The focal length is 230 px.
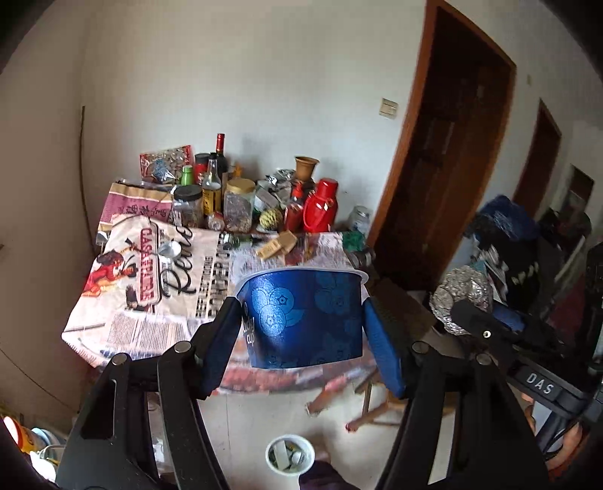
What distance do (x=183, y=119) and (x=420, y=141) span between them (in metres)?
1.727

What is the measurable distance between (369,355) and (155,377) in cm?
46.7

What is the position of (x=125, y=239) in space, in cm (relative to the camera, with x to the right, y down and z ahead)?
(-49.1, -1.1, 51.2)

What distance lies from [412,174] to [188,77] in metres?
1.772

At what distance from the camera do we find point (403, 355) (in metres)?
0.069

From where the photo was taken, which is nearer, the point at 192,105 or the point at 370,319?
the point at 370,319

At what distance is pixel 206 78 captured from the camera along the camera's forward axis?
660 mm

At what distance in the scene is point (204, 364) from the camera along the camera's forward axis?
0.068 meters

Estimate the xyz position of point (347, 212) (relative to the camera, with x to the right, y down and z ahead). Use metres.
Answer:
(0.228, -0.153, 1.141)

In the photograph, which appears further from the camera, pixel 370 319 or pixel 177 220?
pixel 177 220

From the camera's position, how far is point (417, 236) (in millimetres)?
1809

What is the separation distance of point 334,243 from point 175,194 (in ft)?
1.669

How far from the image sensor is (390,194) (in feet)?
3.632

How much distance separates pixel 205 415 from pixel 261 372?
2.375 ft

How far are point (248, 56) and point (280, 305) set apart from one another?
0.929 metres

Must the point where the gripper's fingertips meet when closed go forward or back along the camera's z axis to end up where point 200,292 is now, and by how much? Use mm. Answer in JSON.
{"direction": "forward", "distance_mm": 359}

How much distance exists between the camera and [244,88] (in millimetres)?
720

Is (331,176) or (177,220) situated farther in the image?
(331,176)

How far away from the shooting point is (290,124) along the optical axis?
0.842 meters

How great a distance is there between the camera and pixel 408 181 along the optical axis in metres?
1.802

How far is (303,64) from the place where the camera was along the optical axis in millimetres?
700

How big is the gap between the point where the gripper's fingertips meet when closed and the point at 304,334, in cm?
4.0

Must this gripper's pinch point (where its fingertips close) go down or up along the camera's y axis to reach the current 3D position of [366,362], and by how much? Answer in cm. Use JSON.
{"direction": "down", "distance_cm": 23.1}

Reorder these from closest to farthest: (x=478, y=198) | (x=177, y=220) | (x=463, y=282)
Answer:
(x=463, y=282), (x=177, y=220), (x=478, y=198)

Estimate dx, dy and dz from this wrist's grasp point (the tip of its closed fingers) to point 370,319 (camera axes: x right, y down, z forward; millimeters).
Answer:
(31, 0, -33)

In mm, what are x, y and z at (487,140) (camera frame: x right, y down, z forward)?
(1256, -694, 1071)

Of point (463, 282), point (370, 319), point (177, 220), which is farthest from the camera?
point (177, 220)
